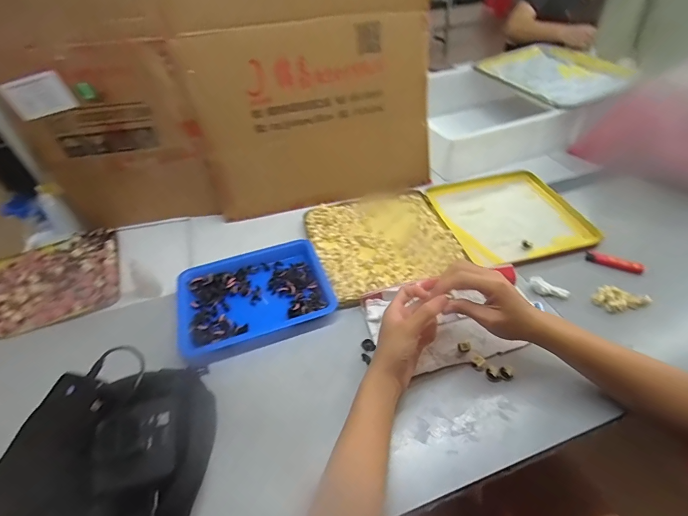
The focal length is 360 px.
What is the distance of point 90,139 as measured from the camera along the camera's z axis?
606 mm

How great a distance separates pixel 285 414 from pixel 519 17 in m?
1.69

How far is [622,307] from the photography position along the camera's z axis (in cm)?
48.7

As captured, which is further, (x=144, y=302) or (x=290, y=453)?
(x=144, y=302)

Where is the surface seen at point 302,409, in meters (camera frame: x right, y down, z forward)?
(-0.051, 0.191, 0.454)

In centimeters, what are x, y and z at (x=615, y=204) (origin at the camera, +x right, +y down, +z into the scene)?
(53.5, -10.4, 69.7)

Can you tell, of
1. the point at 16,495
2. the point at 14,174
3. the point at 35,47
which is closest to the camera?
the point at 16,495

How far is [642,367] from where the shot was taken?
372 millimetres

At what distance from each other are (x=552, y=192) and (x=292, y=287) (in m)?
0.52

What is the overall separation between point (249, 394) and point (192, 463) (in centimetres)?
9.3

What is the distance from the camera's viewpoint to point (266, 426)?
436 mm

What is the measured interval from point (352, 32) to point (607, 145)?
56.9 centimetres

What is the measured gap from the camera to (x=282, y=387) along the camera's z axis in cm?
46.3

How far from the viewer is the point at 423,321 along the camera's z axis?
1.278 feet

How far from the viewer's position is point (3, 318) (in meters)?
0.56

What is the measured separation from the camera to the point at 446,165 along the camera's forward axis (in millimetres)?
765

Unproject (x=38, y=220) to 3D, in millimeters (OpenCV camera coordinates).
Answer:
(-586, -70, 730)

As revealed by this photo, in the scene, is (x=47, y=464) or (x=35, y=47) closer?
(x=47, y=464)

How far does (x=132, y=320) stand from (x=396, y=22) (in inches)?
24.99

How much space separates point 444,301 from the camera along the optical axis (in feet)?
1.31

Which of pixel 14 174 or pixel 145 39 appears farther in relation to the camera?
pixel 14 174

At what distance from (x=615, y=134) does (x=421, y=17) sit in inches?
18.04

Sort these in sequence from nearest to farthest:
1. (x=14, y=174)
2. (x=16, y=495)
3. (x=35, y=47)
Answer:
(x=16, y=495), (x=35, y=47), (x=14, y=174)
